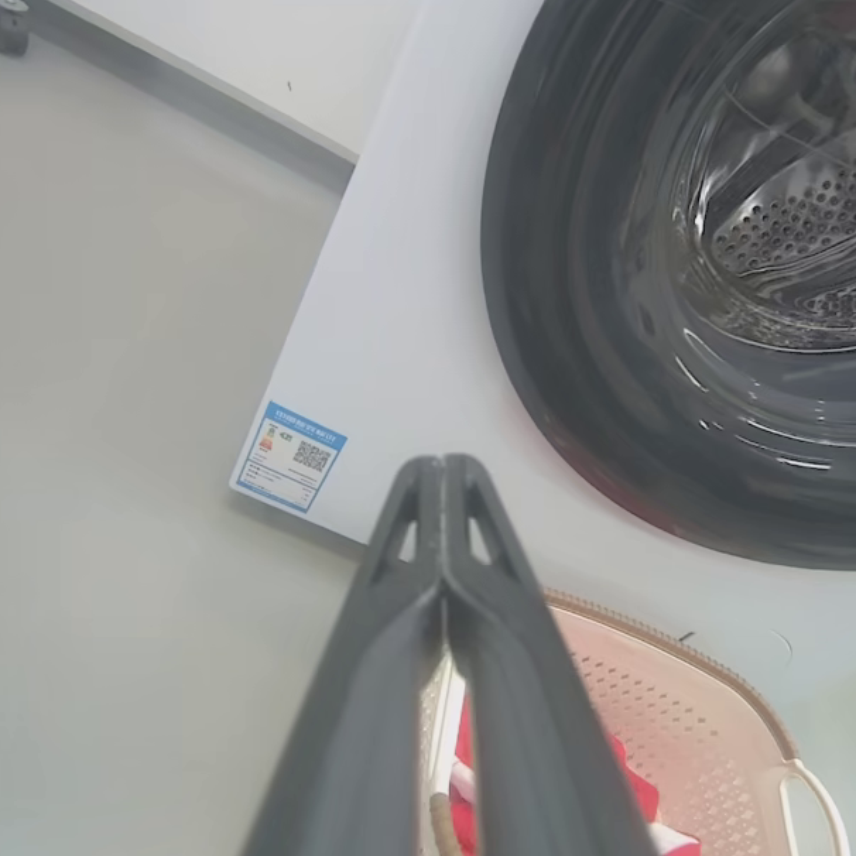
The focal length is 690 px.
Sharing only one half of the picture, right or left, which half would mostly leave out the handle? left
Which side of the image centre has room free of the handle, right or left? left
